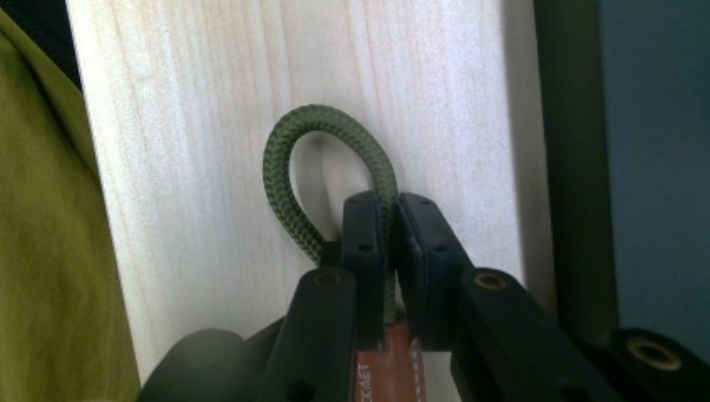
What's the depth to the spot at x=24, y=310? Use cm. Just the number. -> 15.0
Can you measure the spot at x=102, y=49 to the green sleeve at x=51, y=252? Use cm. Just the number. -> 10.1
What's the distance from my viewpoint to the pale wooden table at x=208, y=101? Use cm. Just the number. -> 10.7
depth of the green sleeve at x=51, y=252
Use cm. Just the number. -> 15.6
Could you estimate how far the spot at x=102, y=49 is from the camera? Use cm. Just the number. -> 10.6
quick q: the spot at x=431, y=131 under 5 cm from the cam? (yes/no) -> no
